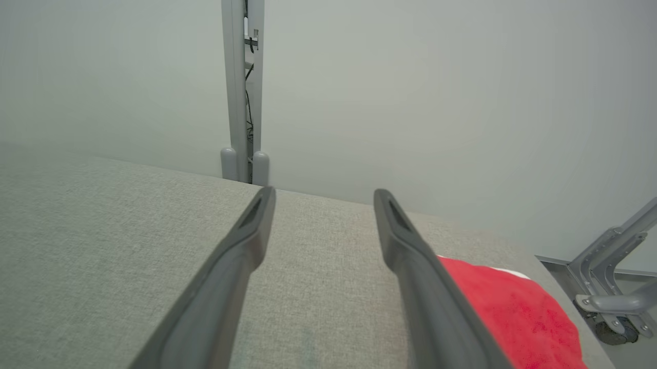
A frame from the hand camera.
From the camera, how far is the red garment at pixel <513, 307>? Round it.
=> Estimated at 20 cm.
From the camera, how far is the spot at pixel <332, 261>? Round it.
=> Estimated at 25 cm.
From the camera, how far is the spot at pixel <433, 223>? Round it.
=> Estimated at 34 cm.
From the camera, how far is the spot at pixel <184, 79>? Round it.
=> Estimated at 51 cm.
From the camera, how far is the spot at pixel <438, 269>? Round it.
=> Estimated at 7 cm.
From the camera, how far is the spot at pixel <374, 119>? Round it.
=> Estimated at 54 cm.
